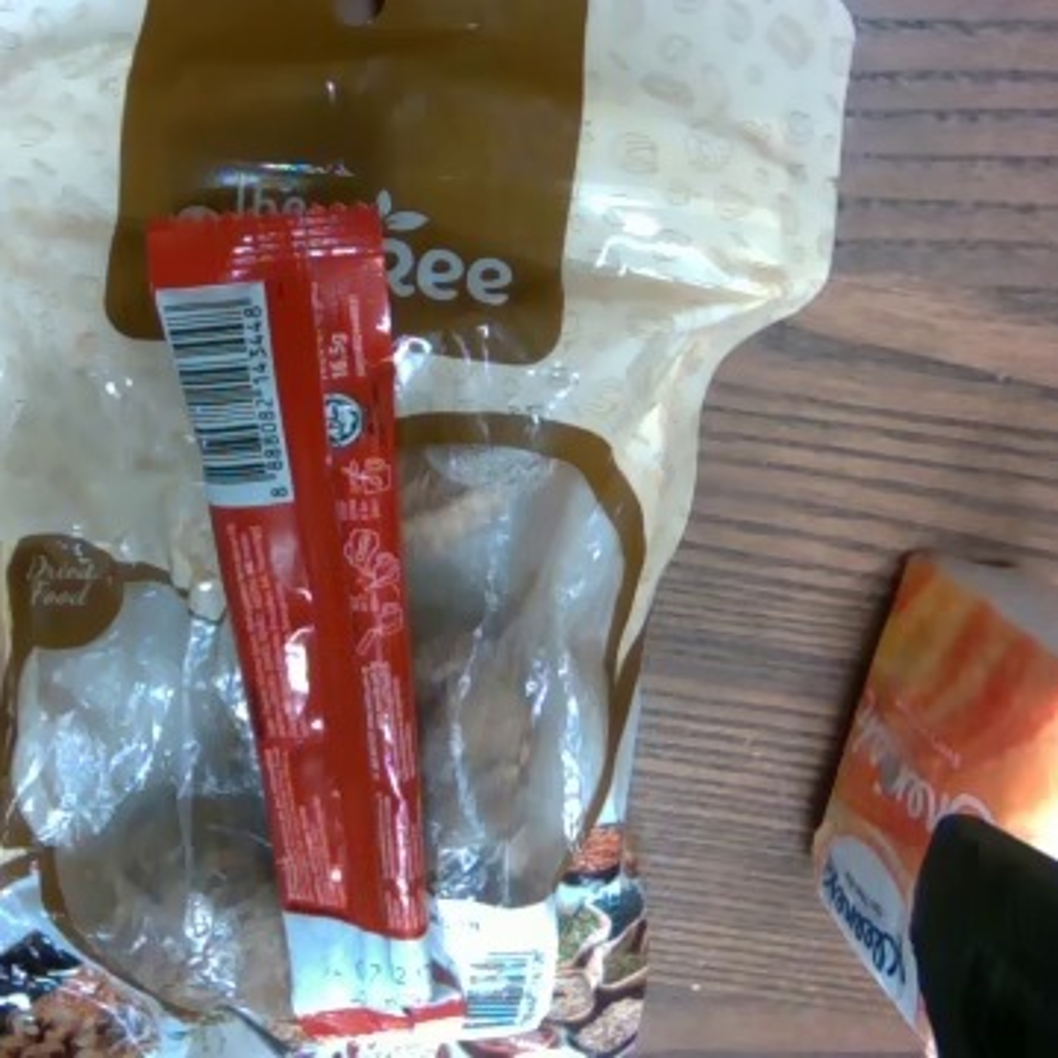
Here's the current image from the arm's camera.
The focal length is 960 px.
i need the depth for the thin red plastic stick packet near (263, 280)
133mm.

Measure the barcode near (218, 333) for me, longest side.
32mm.

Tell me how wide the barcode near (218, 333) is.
14mm.

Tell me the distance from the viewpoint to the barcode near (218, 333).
135mm.

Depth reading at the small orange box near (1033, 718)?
142mm.

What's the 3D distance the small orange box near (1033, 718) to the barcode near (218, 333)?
133mm.

